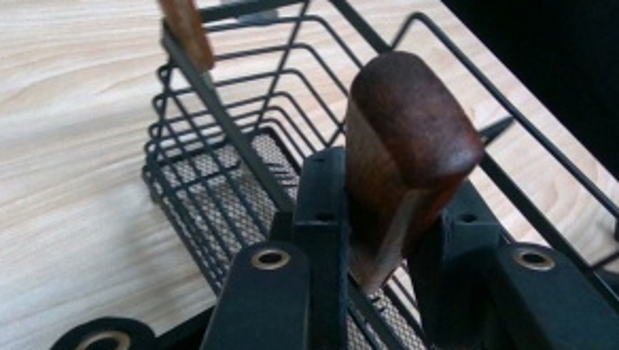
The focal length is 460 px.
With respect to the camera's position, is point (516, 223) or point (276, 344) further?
point (516, 223)

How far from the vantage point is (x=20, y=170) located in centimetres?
24.0

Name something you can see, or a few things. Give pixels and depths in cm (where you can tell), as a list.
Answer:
- wire basket [234,172]
- brown wooden handle [408,155]: 6.3 cm

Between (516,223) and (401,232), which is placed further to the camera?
(516,223)

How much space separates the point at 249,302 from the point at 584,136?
4.384 feet

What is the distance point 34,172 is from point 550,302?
0.823 ft

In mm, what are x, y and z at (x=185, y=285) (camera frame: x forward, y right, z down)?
(235, -62, 55)

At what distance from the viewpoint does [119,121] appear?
0.911 feet

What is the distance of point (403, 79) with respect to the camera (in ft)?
0.226

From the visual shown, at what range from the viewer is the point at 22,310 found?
20.5 cm

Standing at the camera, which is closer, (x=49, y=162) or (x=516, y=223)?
(x=49, y=162)

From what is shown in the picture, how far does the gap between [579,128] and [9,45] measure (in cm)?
126.8

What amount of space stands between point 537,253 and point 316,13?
380mm

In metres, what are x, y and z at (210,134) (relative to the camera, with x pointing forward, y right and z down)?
(0.291, -0.061, -0.025)

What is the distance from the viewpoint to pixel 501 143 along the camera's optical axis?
0.403 metres

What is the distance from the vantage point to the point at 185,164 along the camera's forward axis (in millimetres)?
272

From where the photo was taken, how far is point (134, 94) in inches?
11.53

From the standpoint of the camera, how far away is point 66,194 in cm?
24.2
